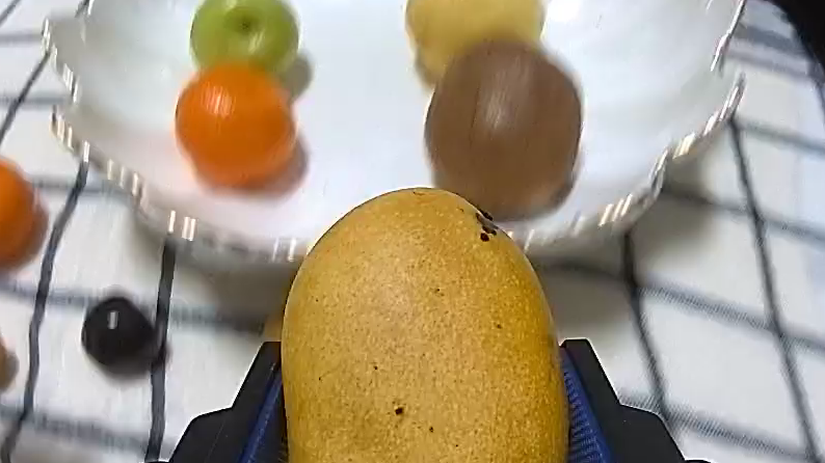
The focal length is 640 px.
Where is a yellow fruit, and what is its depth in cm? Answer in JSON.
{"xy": [423, 389], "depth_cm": 9.2}
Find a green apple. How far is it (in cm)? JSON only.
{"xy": [244, 24], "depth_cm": 25.3}
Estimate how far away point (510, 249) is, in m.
0.110
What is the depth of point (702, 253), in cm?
24.0
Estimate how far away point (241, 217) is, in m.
0.235
